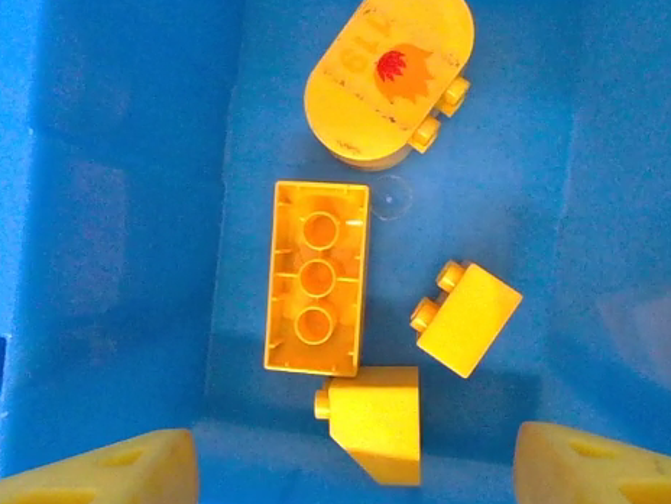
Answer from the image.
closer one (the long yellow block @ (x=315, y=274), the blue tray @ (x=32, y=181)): the blue tray
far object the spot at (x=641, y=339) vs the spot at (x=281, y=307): the spot at (x=281, y=307)
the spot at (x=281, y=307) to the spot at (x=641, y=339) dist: 11 centimetres
